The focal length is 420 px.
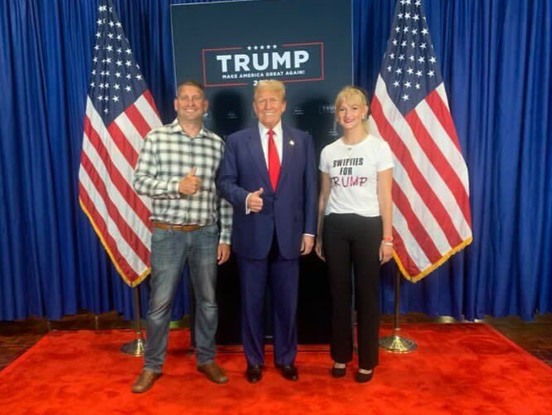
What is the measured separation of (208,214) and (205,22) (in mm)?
1260

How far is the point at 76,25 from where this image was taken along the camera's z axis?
314 cm

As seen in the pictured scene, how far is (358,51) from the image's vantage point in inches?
122

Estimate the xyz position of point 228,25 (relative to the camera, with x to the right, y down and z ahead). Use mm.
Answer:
(-303, -1158, 2701)

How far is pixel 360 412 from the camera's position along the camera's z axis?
6.89 feet

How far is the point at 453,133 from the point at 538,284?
1432mm

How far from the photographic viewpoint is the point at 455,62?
3.01m

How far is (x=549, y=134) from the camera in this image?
10.0 feet

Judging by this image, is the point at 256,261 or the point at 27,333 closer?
the point at 256,261

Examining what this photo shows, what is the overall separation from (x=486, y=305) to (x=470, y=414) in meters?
1.34

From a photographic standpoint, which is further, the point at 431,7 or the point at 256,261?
the point at 431,7

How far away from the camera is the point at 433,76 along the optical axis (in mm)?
2727

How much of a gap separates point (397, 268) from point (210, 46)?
1.92m

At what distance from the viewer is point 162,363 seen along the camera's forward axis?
2.43 meters

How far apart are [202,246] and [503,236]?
7.29 feet

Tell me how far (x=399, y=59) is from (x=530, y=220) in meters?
1.53

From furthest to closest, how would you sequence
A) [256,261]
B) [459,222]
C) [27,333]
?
[27,333], [459,222], [256,261]

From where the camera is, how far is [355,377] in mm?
2432

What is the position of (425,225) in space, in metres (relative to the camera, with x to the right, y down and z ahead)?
(0.98, 0.12, 2.77)

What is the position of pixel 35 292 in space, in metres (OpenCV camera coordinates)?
(-1.91, 0.67, 3.36)

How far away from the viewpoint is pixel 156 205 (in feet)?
7.66

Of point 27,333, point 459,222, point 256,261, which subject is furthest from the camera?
point 27,333

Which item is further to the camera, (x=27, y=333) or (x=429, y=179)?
(x=27, y=333)
